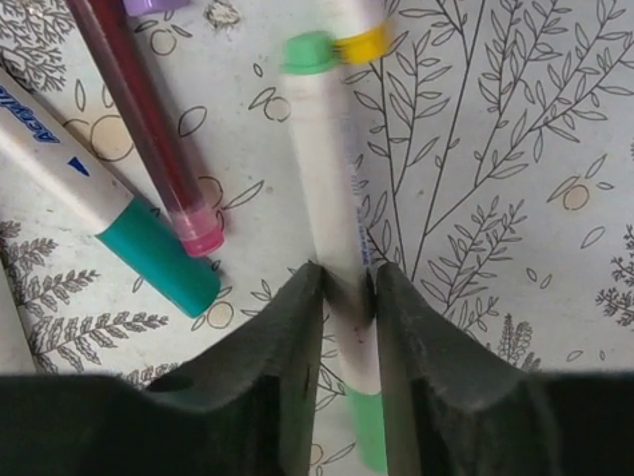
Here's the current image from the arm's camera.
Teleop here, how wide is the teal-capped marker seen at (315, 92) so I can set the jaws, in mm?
13
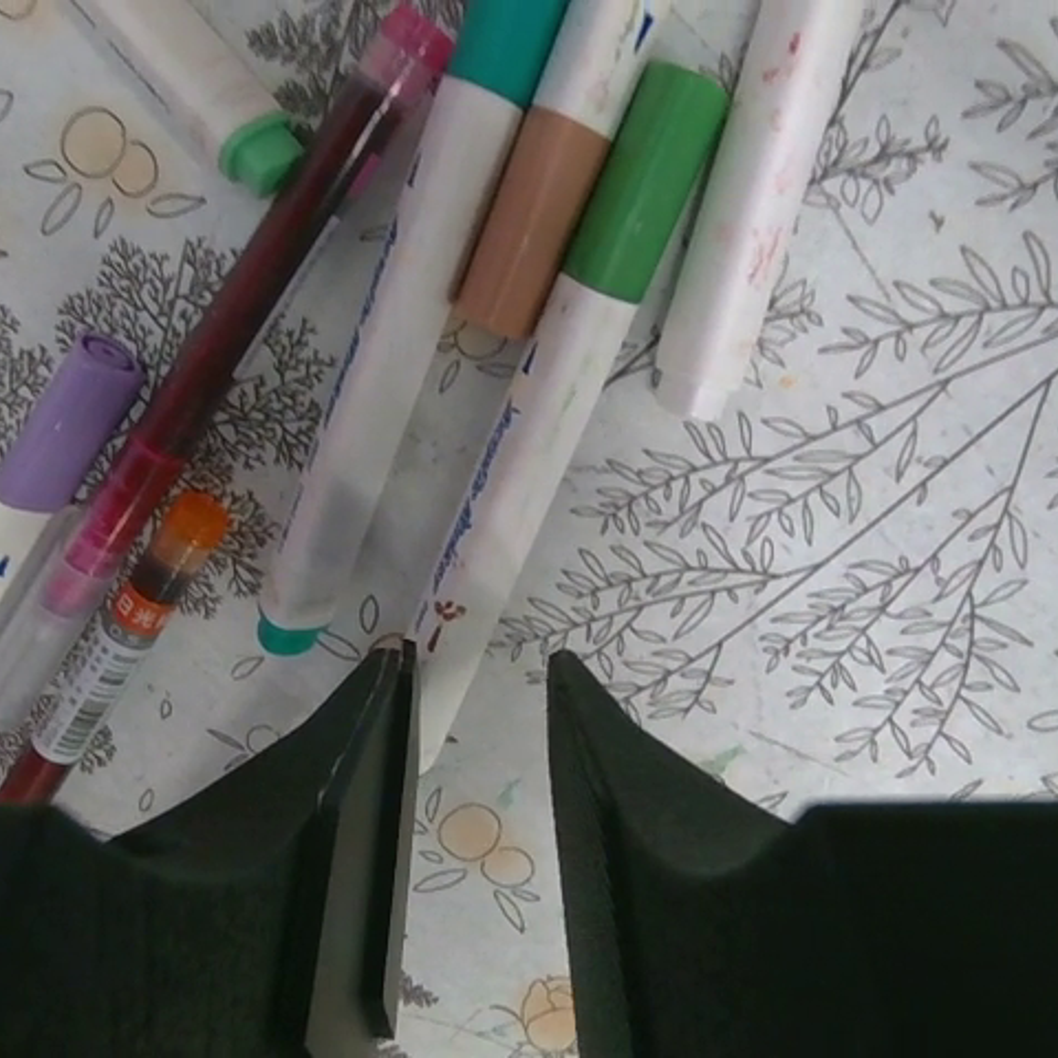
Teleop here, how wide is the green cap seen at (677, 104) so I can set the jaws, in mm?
12
